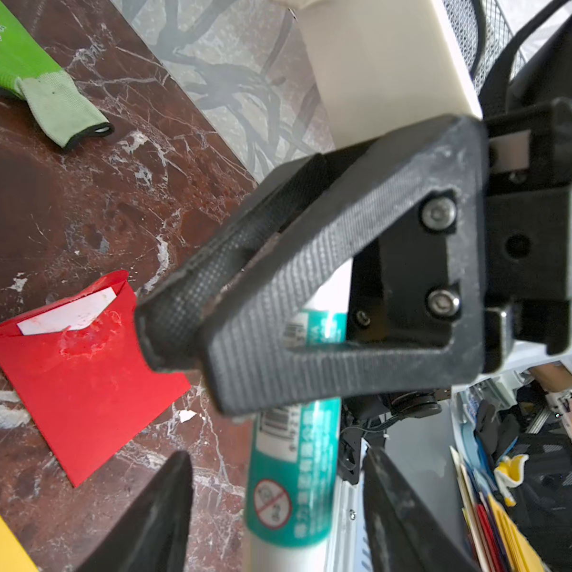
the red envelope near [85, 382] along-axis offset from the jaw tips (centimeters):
11.6
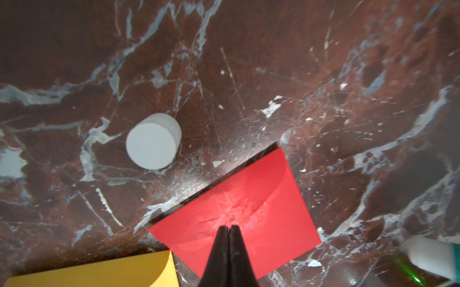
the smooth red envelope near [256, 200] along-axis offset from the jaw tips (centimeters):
2.8
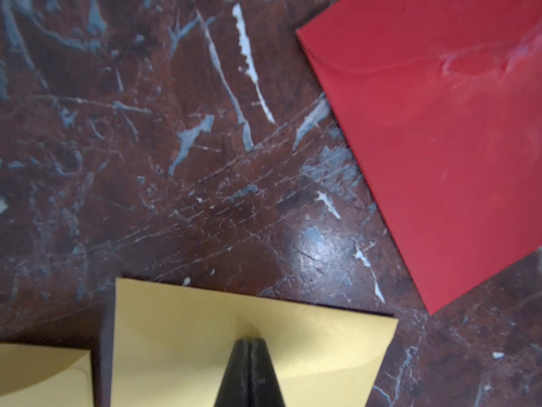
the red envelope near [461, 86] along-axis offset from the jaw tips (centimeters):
2.1
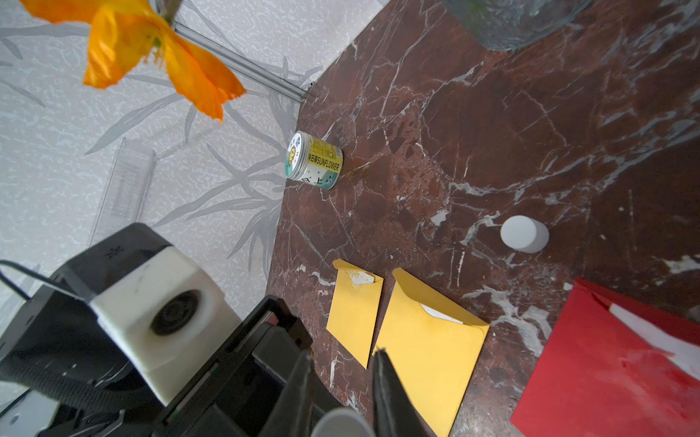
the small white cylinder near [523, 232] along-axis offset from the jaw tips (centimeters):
9.4
